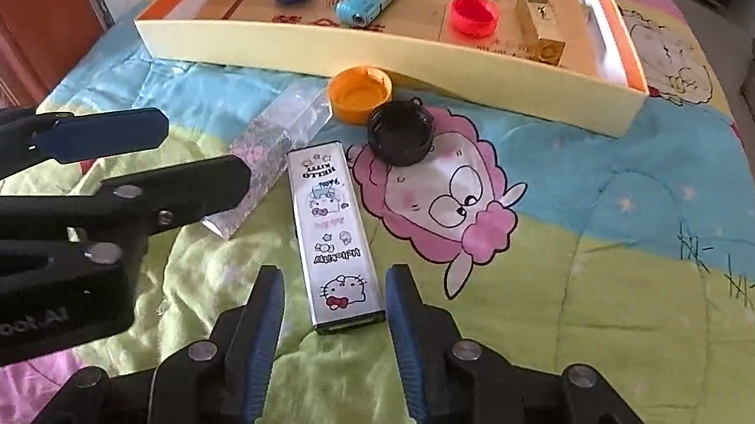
Measured from the camera, the farther of the orange cap @ 358,91 and the white Hello Kitty tin is the orange cap.
For the white Hello Kitty tin, the width is 1 inch.
